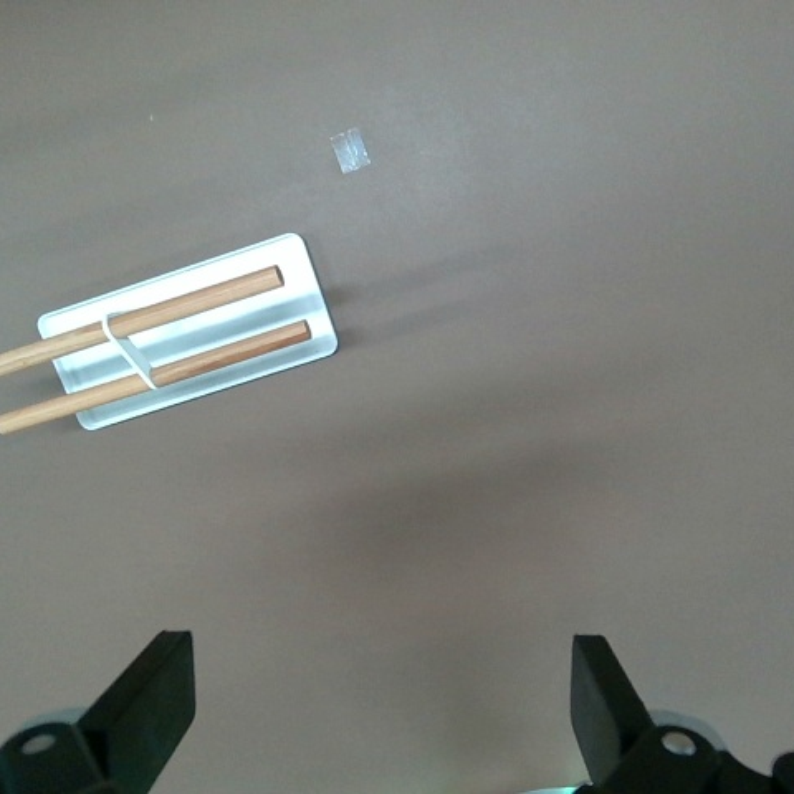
left-right and up-down from the gripper axis to the white tray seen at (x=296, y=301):
3.9 in to the left, 4.5 in up
gripper advance needed to reach the white tray:
15.3 in
